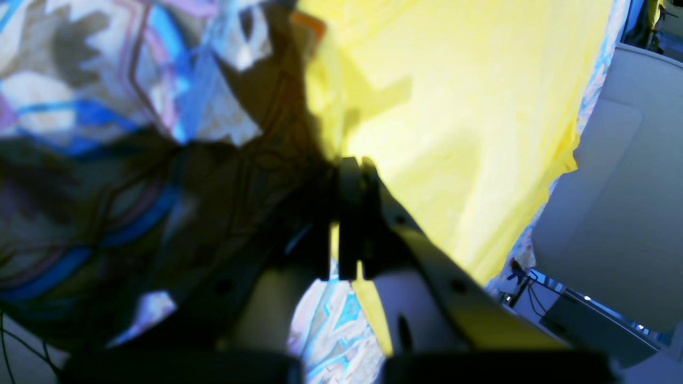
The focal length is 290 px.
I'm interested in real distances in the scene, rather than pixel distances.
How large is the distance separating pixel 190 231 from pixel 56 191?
1.27 inches

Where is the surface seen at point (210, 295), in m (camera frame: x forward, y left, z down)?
(0.061, 0.029, 0.021)

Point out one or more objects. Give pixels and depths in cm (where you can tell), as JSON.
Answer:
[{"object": "tablecloth", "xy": [80, 106], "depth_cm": 6.1}, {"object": "yellow T-shirt", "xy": [470, 134]}]

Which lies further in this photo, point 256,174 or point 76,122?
point 256,174

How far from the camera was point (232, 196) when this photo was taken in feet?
0.309

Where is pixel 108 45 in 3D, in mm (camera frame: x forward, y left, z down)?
(61, 51, -32)

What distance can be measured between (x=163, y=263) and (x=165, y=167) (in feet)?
0.098

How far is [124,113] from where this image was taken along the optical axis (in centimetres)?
6.7

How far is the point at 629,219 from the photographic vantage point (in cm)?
73.2

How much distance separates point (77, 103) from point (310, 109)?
0.063 meters

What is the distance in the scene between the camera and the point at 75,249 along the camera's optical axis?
0.229ft

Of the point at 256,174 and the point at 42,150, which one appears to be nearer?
the point at 42,150

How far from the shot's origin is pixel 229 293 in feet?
0.202

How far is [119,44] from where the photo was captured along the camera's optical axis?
2.44 inches

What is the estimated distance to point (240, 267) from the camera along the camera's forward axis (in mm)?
69

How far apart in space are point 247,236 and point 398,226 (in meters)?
0.054

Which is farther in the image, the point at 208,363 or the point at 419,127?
the point at 419,127

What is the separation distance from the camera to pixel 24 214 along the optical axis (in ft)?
0.203
